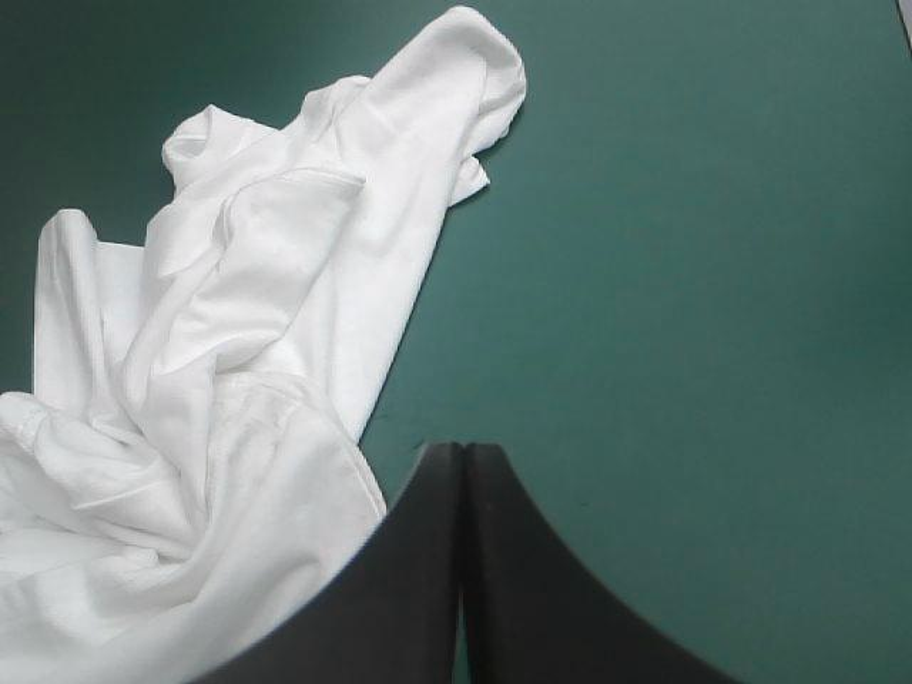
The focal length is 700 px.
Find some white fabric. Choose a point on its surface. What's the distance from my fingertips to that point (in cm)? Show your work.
Where the fingertips would meet: at (462, 493), depth ≈ 12.2 cm
White fabric: at (188, 488), depth ≈ 33.4 cm
Ahead = object depth - fingertip depth = 33.4 - 12.2 = 21.2 cm
Right of the fingertips ≈ -12.7 cm
Down from the fingertips ≈ 5.2 cm
Total distance = √(ahead² + right² + down²) = √(21.2² + (-12.7)² + 5.2²) = 25.3 cm
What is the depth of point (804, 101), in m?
0.450
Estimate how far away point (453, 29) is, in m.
0.423
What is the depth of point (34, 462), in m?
0.346
